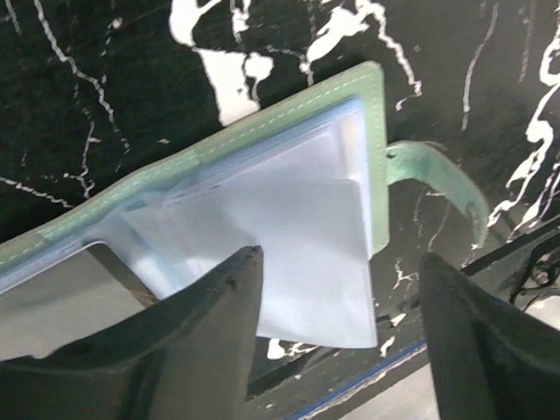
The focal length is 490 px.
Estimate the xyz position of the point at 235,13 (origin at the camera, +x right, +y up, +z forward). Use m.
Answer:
(-0.010, 0.045, 0.115)

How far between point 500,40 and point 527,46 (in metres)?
0.018

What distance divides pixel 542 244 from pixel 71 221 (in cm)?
32.1

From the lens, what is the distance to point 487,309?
0.092 m

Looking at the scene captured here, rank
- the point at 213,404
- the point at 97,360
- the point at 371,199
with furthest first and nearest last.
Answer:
the point at 371,199 > the point at 213,404 > the point at 97,360

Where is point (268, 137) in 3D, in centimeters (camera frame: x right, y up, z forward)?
(-0.3, 2.0, 13.9)

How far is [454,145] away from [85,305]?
14.7 centimetres

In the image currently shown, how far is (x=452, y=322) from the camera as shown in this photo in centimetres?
10.2

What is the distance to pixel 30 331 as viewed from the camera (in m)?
0.149

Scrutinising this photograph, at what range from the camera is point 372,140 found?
0.526 ft

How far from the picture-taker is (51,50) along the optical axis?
10.4cm

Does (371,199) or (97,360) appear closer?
(97,360)

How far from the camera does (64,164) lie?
0.124 metres

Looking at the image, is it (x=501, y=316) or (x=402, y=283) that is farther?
(x=402, y=283)

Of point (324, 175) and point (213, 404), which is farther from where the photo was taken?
point (324, 175)

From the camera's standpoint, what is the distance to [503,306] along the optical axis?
9.4 cm

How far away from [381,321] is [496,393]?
0.795ft

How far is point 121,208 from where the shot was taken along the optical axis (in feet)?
0.437

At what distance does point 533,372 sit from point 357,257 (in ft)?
0.342

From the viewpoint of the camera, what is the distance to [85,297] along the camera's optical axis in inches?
5.89

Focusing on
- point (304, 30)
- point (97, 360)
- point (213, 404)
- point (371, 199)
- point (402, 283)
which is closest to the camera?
point (97, 360)

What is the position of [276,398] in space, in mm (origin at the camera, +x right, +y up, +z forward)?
(-1, -115, 306)
